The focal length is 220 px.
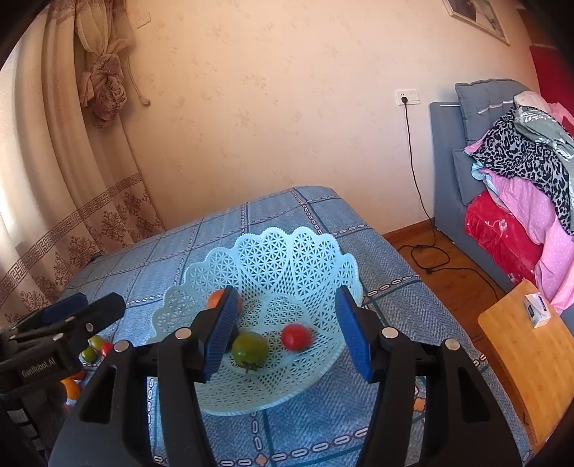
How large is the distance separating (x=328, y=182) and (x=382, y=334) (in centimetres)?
114.9

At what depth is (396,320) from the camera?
181 mm

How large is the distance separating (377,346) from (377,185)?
1.274m

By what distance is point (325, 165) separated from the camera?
111.1 centimetres

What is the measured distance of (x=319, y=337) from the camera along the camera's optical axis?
18.0cm

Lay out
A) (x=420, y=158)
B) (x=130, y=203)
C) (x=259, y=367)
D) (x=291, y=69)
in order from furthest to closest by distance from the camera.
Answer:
(x=420, y=158) → (x=130, y=203) → (x=291, y=69) → (x=259, y=367)

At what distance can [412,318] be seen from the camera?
17.6cm

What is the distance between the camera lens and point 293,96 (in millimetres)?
926

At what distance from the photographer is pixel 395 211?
4.232 feet

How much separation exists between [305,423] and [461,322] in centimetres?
108.2

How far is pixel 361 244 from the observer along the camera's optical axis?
0.296 metres

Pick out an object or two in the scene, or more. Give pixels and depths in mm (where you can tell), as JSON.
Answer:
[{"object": "red tomato", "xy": [295, 337], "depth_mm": 172}, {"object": "orange fruit", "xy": [215, 299]}, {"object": "pale blue lattice basket", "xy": [287, 259], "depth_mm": 262}, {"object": "wooden table", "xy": [530, 352]}, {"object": "grey sofa", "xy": [452, 172], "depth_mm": 1000}, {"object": "green tomato", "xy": [250, 348], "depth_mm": 172}]

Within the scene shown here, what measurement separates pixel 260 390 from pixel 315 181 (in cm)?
110.0

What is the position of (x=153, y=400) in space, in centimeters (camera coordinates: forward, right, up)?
(15.6, -14.1, -17.7)

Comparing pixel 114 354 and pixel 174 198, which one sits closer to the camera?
pixel 114 354

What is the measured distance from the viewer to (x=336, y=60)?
84.0 centimetres

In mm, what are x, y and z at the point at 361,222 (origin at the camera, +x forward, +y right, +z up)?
(345, 126, 21)

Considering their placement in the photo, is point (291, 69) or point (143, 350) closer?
point (143, 350)
